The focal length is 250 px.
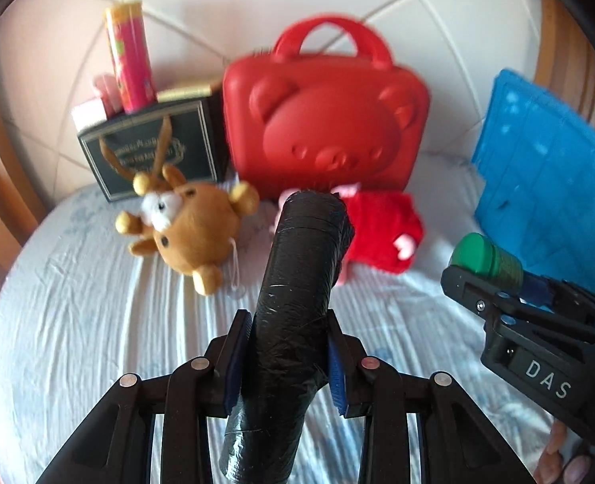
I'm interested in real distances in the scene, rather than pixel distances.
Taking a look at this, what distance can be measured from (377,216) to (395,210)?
0.080ft

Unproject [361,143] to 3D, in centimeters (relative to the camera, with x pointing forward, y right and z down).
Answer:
(30.7, 8.8, -13.4)

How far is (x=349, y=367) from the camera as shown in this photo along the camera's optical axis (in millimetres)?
74

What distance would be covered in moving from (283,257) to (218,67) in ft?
1.565

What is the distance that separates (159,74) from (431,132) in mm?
665

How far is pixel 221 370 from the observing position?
0.231 ft

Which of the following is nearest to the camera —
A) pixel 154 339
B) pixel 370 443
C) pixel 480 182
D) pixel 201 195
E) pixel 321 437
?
pixel 370 443

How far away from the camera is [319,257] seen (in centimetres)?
10.9

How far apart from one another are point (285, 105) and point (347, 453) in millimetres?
369

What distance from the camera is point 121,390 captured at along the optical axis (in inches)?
2.03

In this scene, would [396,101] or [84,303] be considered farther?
[396,101]

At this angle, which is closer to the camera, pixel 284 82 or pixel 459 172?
pixel 284 82

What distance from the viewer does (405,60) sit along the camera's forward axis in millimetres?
408

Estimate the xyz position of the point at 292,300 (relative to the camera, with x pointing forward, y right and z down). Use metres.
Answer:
(0.099, -0.002, 0.024)

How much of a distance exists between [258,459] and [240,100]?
1.086 ft

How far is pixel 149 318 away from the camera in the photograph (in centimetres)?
21.9

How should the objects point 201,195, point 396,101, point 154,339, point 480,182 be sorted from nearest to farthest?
point 154,339, point 201,195, point 396,101, point 480,182

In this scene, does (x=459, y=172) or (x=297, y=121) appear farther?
(x=459, y=172)

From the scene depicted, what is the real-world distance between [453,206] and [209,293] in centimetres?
38.8

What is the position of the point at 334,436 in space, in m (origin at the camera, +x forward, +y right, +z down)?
(0.155, 0.033, 0.160)

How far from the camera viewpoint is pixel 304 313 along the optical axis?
0.097 meters

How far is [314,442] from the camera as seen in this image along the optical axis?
0.152 m

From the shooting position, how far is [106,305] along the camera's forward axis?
22.2 cm
